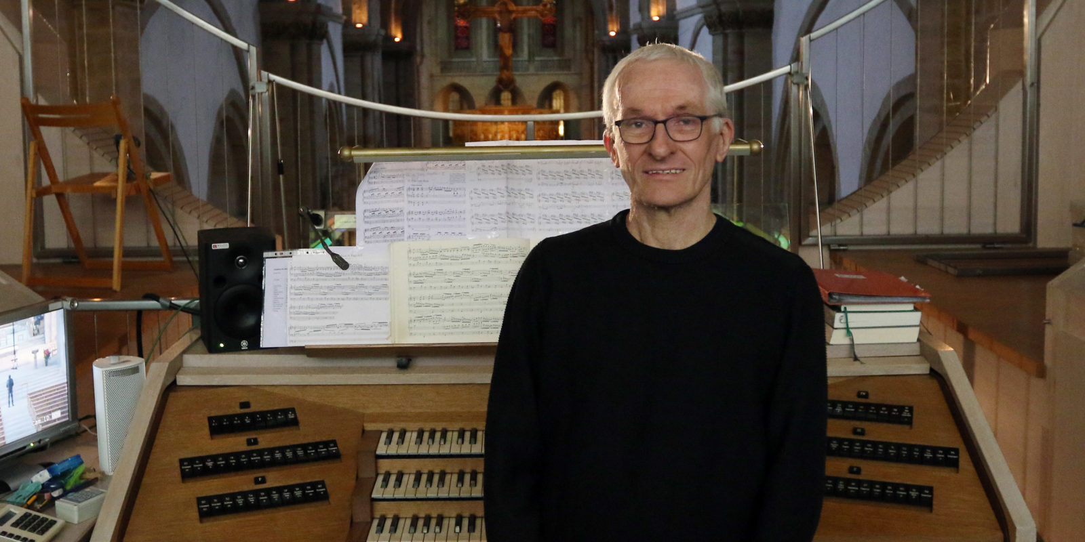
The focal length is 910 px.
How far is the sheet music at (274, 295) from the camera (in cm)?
227.9
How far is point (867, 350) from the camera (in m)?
2.246
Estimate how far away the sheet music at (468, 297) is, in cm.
226.4
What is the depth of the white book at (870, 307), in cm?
225.4
